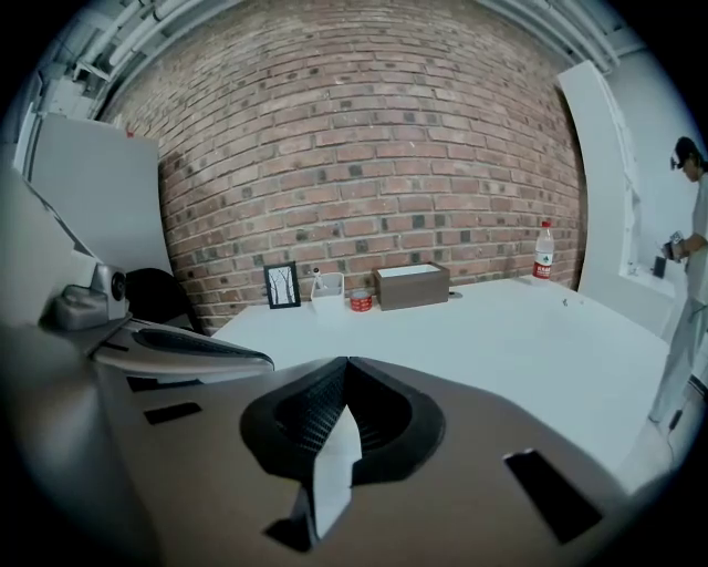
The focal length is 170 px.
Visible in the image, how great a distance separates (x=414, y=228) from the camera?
50.4 cm

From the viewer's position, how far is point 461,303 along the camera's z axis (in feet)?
1.370

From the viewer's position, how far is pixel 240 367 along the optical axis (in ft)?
0.261

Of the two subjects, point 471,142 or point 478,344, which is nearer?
point 478,344

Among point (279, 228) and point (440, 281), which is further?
point (279, 228)

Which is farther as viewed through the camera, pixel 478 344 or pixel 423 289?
pixel 423 289

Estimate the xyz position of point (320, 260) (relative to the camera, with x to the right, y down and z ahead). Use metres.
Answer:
(-0.105, -0.059, 0.535)

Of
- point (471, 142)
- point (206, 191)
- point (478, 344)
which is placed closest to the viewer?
point (478, 344)

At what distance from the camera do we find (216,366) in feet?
0.221

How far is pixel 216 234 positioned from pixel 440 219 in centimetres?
78.6

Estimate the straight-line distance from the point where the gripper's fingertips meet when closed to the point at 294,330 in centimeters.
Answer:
33.8

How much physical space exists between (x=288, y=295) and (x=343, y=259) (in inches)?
8.55

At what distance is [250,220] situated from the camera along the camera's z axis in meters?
0.491

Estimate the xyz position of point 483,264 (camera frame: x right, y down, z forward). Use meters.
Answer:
(0.497, -0.056, 0.536)

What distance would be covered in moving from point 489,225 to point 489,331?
422 millimetres

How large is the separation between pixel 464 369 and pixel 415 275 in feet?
0.826

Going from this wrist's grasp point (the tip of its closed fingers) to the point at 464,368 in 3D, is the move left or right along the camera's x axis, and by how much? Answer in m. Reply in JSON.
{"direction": "right", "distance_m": 0.191}

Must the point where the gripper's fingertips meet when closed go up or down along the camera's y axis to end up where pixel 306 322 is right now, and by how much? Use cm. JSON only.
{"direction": "down", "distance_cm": 6.5}

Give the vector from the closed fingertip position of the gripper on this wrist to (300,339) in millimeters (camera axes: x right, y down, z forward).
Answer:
(-114, 88, 261)

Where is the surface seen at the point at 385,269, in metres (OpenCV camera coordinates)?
(0.104, -0.030, 0.521)

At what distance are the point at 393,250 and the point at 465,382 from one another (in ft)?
1.345

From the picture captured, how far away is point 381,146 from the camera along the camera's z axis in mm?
427

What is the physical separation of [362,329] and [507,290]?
49.9 cm

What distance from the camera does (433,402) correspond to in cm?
5.3

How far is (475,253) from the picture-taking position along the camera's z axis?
524 millimetres

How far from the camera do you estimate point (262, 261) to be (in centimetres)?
53.4

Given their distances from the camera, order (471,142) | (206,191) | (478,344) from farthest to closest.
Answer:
(206,191)
(471,142)
(478,344)
